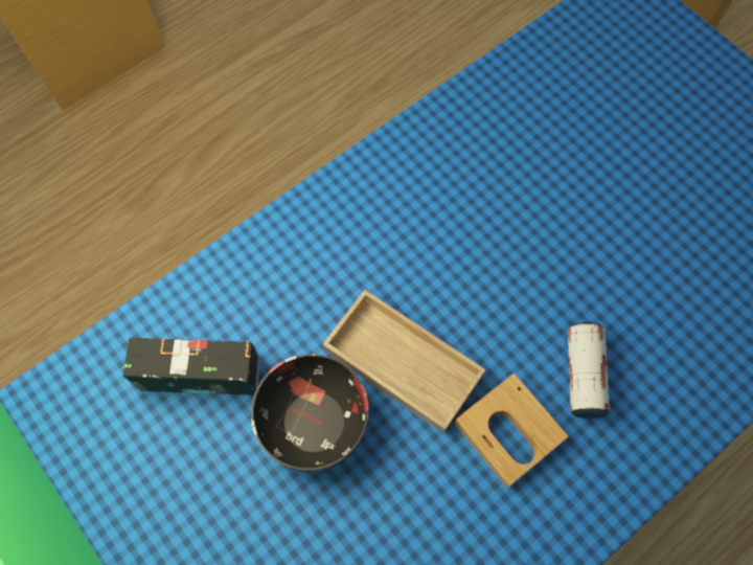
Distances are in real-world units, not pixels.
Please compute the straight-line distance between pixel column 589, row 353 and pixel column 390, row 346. 29.1 cm.
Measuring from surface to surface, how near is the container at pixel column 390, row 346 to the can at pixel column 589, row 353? 12.5 cm.
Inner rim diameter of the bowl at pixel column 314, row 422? 15.6 cm.
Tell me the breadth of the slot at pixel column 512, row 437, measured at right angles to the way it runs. 4.0 cm.
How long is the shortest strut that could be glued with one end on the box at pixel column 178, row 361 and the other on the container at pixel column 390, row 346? 9.7 cm.
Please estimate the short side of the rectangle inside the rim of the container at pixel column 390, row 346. 9.5 cm.
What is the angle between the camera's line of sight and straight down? 22 degrees.
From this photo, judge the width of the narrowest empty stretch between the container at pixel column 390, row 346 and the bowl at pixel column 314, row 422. 2.0 cm.
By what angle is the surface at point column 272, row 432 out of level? 51 degrees.
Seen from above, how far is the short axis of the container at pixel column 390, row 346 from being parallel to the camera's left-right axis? 54 degrees.
